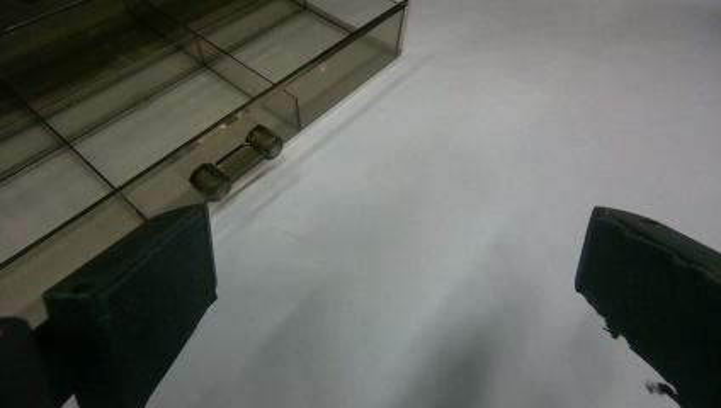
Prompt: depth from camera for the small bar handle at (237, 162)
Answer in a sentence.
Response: Relative to the camera, the small bar handle at (237, 162) sits at a depth of 134 mm.

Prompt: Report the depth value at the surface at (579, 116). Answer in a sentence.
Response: The estimated depth of the surface at (579, 116) from the camera is 180 mm.

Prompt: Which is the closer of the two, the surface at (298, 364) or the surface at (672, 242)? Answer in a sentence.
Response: Between the surface at (672, 242) and the surface at (298, 364), the nearer to the camera turns out to be the surface at (672, 242).

